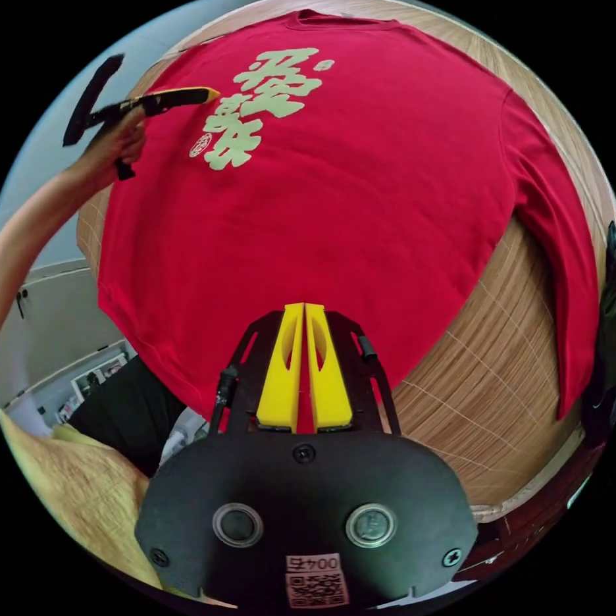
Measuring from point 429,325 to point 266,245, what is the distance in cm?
15.0

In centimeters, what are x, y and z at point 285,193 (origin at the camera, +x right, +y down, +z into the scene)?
(-1.9, -9.5, 13.6)

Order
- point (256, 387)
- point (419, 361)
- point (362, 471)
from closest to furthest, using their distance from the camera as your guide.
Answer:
point (362, 471)
point (256, 387)
point (419, 361)

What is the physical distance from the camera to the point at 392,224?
0.410ft

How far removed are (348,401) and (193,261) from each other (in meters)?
0.194

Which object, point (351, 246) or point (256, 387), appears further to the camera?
point (351, 246)

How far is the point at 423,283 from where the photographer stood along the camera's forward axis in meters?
0.127

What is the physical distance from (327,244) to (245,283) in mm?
81

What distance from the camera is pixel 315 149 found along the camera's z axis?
12.1 centimetres

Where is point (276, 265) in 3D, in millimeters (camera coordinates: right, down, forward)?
(-27, -36, 153)

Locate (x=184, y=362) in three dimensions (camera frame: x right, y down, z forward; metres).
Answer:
(-0.164, 0.071, 0.206)

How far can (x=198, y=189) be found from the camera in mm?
153

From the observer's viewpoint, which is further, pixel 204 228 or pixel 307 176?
pixel 204 228

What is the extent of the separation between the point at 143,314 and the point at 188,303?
4.68 inches

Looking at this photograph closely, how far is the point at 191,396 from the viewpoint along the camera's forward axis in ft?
0.720

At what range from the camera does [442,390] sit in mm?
152

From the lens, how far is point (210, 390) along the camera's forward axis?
208 millimetres

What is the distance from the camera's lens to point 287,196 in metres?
0.137

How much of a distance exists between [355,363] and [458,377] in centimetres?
15.8

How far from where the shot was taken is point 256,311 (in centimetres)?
16.7

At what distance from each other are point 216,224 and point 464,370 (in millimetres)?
289

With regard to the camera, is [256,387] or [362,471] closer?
[362,471]

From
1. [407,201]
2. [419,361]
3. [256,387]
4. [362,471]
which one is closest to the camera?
[362,471]
